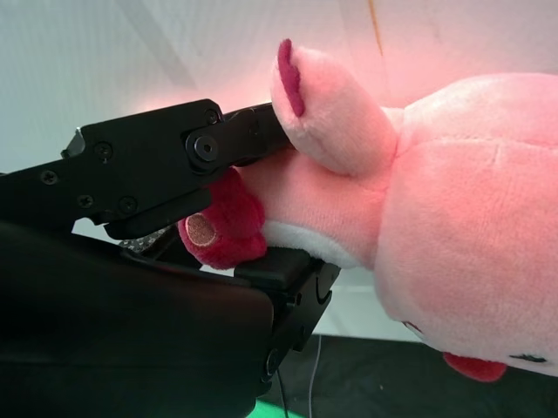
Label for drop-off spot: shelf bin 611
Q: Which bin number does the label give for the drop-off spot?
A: The label gives bin number 611.
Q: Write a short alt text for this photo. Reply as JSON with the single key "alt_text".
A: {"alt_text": "A black robotic gripper holding a pink plush toy in front of a pale surface"}
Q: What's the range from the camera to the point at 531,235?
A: I'd estimate 74 millimeters.
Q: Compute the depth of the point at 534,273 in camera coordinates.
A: The depth is 75 millimeters.
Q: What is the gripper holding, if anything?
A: A pink plush toy
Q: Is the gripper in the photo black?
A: Yes, the gripper is black.
